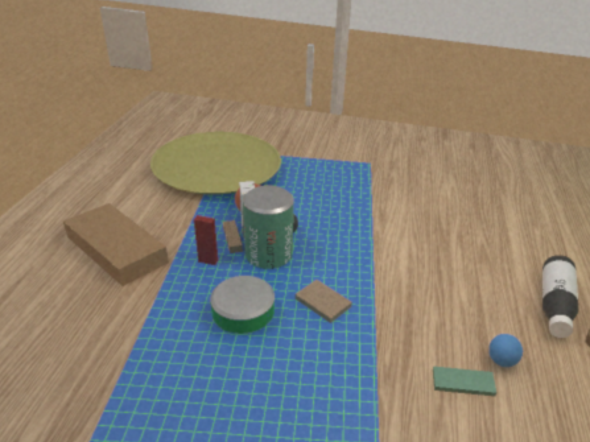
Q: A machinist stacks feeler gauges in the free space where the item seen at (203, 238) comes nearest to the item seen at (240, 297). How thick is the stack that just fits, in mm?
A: 70
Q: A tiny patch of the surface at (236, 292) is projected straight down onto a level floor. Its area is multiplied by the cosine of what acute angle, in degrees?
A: 0
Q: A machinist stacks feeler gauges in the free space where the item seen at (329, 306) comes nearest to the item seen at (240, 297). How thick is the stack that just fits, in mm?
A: 33
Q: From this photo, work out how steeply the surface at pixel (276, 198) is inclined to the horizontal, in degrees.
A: 0
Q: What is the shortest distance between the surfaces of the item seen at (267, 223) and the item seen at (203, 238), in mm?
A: 41
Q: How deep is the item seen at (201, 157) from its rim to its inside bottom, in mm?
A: 15
